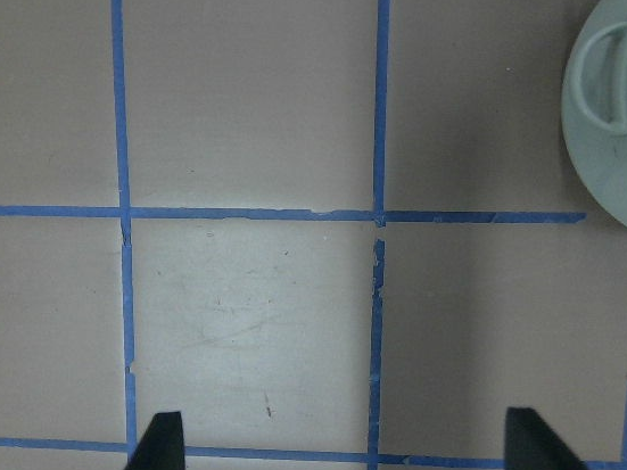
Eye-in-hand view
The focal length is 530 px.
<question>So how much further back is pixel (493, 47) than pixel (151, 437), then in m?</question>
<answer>0.332 meters</answer>
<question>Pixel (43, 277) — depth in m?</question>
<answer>0.501 meters</answer>
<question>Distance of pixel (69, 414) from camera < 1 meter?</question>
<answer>Yes</answer>
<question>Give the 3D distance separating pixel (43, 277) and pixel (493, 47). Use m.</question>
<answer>0.464 meters</answer>
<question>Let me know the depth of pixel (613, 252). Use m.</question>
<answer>0.482 meters</answer>
